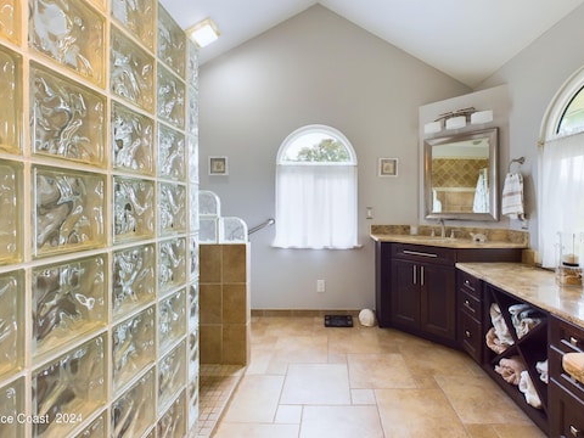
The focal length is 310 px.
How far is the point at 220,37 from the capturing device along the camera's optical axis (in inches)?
128

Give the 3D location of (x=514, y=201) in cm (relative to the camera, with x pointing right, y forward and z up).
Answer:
(186, 242, 15)

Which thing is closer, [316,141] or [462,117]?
[462,117]

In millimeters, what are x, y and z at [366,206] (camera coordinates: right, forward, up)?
(853, 3427, 142)

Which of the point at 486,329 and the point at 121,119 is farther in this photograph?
the point at 486,329

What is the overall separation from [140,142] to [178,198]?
0.34 meters

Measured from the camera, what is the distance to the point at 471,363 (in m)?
2.30

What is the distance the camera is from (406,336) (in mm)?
2858

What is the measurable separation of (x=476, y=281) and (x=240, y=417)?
183 cm

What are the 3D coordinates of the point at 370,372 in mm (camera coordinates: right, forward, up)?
(589, 2256, -1134)

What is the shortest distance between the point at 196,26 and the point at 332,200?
1969 mm

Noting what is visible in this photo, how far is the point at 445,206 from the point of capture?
10.2 feet

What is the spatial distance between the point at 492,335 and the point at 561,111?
1.72 m

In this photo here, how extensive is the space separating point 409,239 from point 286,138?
5.60 feet

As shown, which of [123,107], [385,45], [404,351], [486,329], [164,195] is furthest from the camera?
[385,45]

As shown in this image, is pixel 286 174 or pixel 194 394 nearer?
pixel 194 394

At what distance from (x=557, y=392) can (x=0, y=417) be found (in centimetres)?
200

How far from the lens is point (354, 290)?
11.3 ft

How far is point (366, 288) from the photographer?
3.43 metres

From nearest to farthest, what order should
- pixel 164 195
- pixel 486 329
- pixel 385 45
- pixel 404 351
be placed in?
1. pixel 164 195
2. pixel 486 329
3. pixel 404 351
4. pixel 385 45

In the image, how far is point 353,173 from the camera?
11.2ft

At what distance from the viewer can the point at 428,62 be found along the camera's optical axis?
3.27 m

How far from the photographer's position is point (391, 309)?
3.01m
